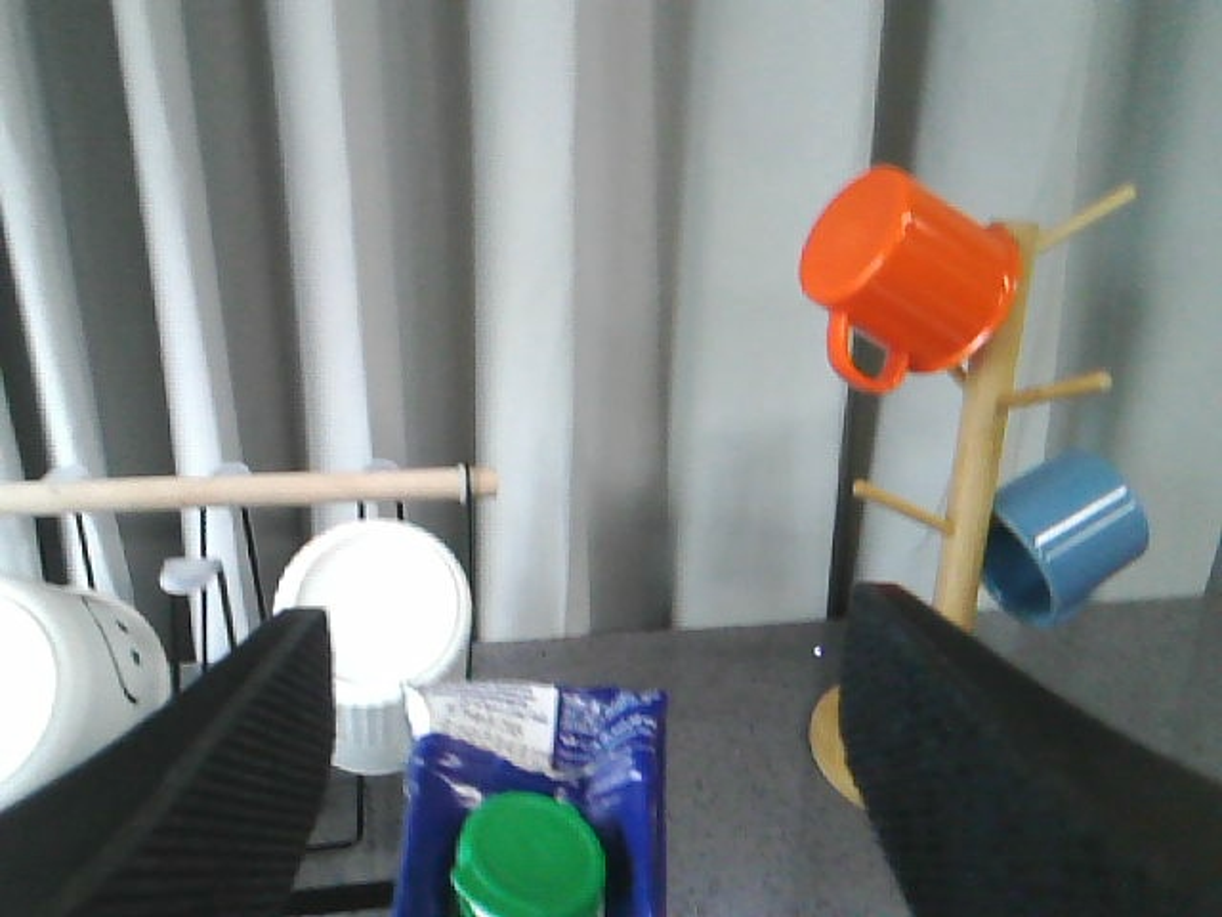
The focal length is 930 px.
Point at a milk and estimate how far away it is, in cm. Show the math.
Pixel: (539, 799)
Endpoints: (409, 798), (663, 798)
Apparent size = 663 - 409 = 254 px
Physical size ≈ 5.6 cm
Depth = focal length * physical size / apparent size = 930 * 5.6 / 254 = 20.5 cm
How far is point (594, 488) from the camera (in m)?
0.608
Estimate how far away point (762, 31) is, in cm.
52.6
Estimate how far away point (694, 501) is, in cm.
63.6
